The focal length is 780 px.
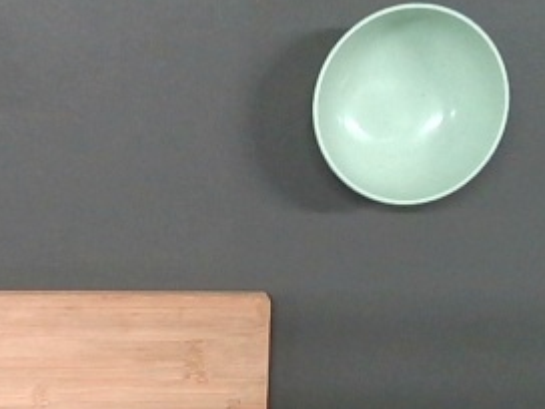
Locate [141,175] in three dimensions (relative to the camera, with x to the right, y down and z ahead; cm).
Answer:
(-9.9, -2.2, 58.5)

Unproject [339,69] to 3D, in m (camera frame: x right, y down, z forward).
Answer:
(0.045, -0.094, 0.574)

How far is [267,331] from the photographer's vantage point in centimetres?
60.3

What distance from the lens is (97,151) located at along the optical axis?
22.74 inches

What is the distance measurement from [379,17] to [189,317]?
25.4cm

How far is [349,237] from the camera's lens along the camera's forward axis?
2.023 ft

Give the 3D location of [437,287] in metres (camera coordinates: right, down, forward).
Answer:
(0.128, 0.067, 0.633)

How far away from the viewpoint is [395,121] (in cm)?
59.9

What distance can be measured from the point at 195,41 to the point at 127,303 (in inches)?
7.94

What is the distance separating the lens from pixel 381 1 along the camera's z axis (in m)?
0.60

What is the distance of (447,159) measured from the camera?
58.8 cm

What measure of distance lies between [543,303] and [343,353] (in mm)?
163

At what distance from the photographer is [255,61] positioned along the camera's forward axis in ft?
1.93

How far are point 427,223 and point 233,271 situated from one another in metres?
0.15

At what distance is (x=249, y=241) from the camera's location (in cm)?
60.4

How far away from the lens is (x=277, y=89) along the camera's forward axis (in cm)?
59.4

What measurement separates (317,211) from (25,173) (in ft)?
0.74

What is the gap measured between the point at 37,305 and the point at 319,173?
0.24 metres
